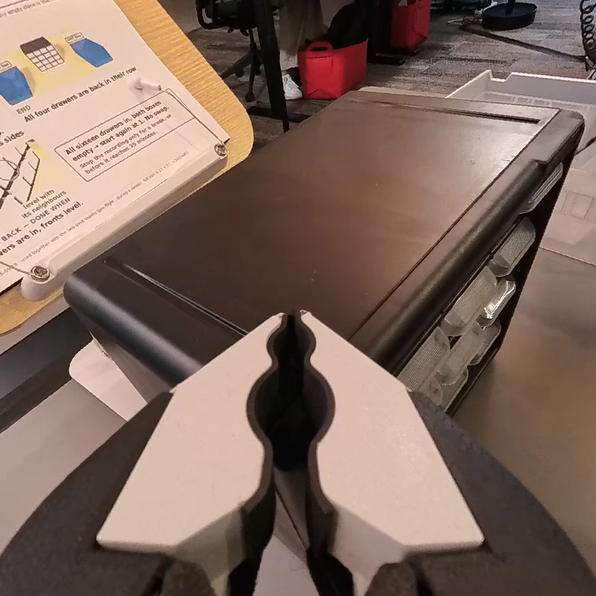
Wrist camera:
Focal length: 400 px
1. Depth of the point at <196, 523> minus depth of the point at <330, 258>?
-12.0 centimeters
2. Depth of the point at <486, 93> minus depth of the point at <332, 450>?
56.5 centimeters
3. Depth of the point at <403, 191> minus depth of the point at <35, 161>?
-10.6 centimeters
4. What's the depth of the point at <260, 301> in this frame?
16.7 centimeters
